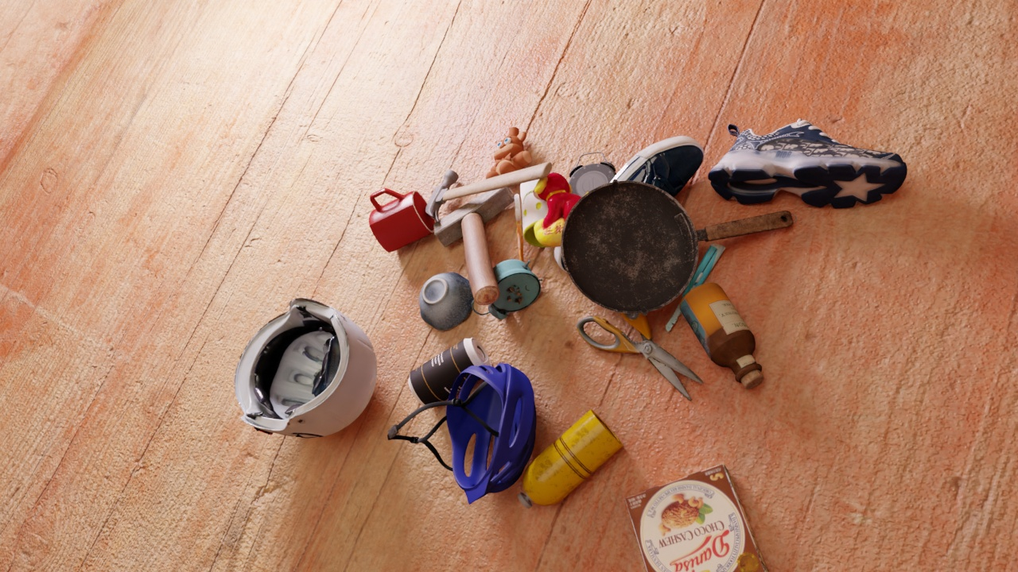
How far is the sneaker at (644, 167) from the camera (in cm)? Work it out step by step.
Edge pixels: (554, 251), (703, 153)
Physical span across the view ≈ 28.1 cm
Apparent span = √((703 - 554)² + (251 - 153)²) = 178 px
Focal length ≈ 730 px
Distance from the camera = focal length × physical span / apparent span = 730 × 28.1 / 178 = 115.2 cm
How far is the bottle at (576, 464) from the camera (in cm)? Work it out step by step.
Edge pixels: (522, 503), (607, 426)
Physical span across the view ≈ 16.7 cm
Apparent span = √((607 - 522)² + (503 - 426)²) = 115 px
Distance from the camera = focal length × physical span / apparent span = 730 × 16.7 / 115 = 106.0 cm
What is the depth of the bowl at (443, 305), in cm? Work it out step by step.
Edge pixels: (446, 272), (446, 330)
Physical span across the view ≈ 10.3 cm
Apparent span = 330 - 272 = 58 px
Distance from the camera = focal length × physical span / apparent span = 730 × 10.3 / 58 = 129.6 cm
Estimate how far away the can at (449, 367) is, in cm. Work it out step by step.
Edge pixels: (414, 393), (483, 348)
Physical span across the view ≈ 13.6 cm
Apparent span = √((483 - 414)² + (393 - 348)²) = 82 px
Distance from the camera = focal length × physical span / apparent span = 730 × 13.6 / 82 = 121.1 cm
